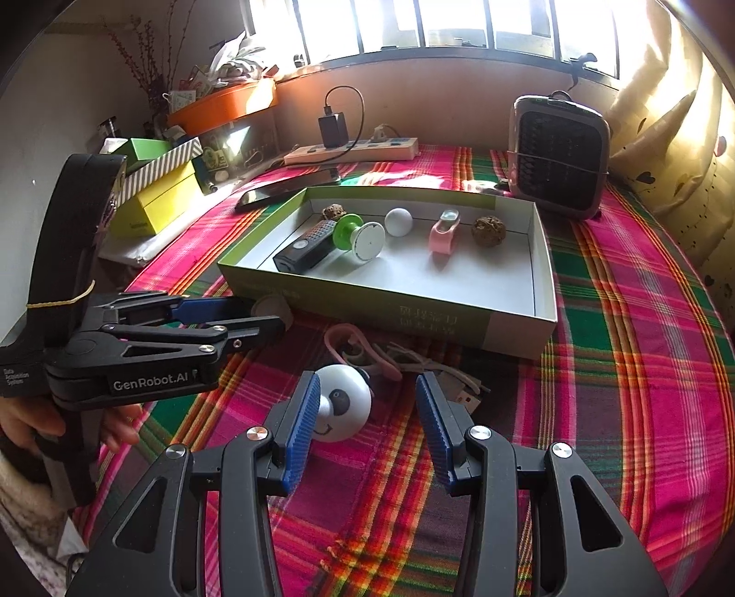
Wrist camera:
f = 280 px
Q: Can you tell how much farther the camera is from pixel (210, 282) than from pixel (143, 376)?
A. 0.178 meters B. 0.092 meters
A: A.
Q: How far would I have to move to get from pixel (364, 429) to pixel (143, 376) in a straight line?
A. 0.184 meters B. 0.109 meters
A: B.
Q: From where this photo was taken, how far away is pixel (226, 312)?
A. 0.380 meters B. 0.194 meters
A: B.
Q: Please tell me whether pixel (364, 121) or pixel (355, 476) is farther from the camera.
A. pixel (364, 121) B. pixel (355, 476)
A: A.
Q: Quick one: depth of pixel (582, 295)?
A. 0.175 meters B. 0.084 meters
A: A.
